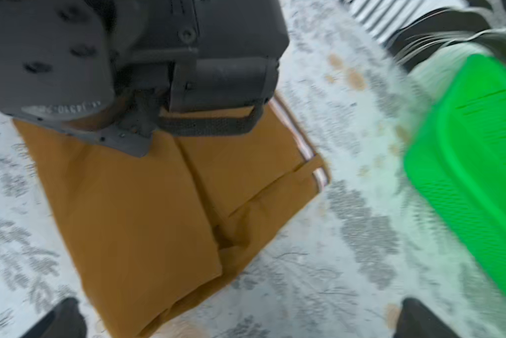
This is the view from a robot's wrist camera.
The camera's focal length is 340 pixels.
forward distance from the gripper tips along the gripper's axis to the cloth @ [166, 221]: 141 mm
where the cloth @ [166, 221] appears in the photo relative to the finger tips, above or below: above
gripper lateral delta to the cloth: left by 58 mm
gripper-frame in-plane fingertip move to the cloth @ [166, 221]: left by 58 mm and down by 93 mm
